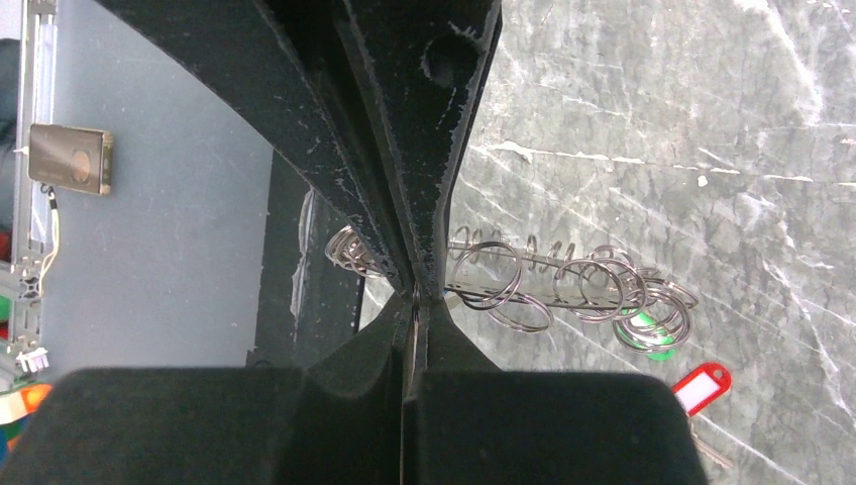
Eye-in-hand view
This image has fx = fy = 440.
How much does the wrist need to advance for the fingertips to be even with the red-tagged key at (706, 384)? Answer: Still 39 mm.
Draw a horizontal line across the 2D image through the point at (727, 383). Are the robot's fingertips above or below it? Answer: In the 2D image, the robot's fingertips are above the point at (727, 383).
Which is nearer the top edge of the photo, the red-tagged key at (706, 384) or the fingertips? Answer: The fingertips are nearer the top of the photo than the red-tagged key at (706, 384).
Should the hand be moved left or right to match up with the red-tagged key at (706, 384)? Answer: Easy: right.
